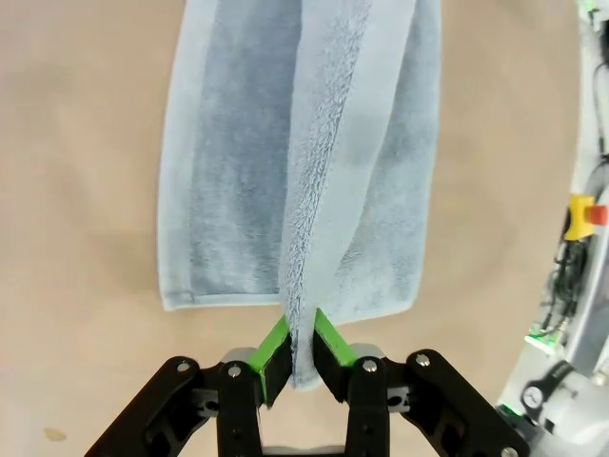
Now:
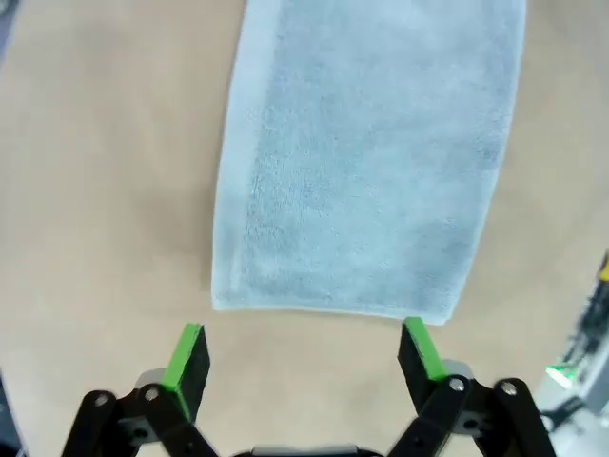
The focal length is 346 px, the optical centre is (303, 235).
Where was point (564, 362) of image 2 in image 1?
[543, 329]
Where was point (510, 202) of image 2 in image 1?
[452, 182]
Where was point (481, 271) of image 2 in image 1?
[434, 257]
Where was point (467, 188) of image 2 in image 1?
[404, 176]
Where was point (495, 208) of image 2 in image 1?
[437, 192]
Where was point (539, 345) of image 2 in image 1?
[511, 318]
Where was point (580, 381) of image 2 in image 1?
[564, 345]
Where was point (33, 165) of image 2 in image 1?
out of view
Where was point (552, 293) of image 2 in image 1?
[514, 266]
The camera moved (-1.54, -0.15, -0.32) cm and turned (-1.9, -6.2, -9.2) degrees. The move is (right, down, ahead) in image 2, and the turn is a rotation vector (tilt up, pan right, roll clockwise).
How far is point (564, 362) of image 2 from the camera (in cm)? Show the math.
Match in image 1: (543, 329)
Lens distortion: too large to triangulate
Depth: about 50.0 cm
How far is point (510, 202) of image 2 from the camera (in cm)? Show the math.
Match in image 1: (452, 182)
Lens distortion: too large to triangulate
Depth: about 24.1 cm
